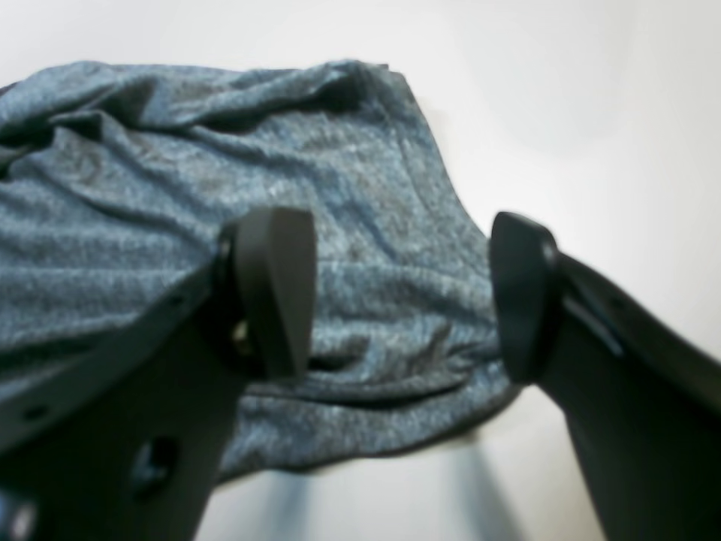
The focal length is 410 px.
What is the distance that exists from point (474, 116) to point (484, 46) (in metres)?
0.059

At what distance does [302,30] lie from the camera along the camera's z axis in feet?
0.912

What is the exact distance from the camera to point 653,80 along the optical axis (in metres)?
0.194

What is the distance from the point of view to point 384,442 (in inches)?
5.42

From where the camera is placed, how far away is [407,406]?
14.1cm

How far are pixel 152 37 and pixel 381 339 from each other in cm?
29.8

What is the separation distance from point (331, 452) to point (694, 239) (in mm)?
161

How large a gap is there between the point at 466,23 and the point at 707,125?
14.7 centimetres

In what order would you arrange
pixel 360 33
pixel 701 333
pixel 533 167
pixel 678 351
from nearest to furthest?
pixel 678 351 < pixel 701 333 < pixel 533 167 < pixel 360 33

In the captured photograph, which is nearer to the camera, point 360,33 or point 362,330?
point 362,330

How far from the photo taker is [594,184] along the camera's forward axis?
0.172m

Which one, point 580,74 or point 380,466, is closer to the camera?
point 380,466

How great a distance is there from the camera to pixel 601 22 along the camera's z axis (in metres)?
0.223

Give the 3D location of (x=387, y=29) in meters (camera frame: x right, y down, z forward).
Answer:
(0.018, -0.153, 0.260)

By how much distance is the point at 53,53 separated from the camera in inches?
12.87

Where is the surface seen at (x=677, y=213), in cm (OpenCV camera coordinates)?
(13.2, -2.4, 15.7)

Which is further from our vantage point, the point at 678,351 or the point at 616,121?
the point at 616,121

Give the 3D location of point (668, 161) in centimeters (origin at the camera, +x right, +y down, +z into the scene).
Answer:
(13.8, -4.9, 17.0)

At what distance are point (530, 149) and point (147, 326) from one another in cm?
17.7

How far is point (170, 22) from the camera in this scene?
0.316m

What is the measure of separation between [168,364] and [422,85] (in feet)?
0.680

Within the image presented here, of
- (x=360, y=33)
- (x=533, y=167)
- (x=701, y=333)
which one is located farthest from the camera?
(x=360, y=33)

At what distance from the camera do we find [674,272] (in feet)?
0.479
